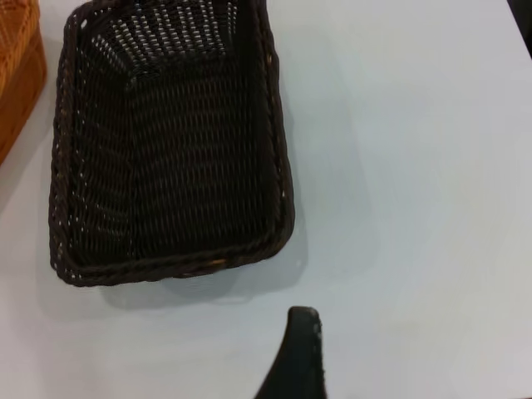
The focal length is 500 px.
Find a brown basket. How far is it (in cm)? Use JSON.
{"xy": [172, 180], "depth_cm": 52.8}
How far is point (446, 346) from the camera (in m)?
0.442
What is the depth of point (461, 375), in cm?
43.2
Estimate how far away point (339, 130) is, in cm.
53.5
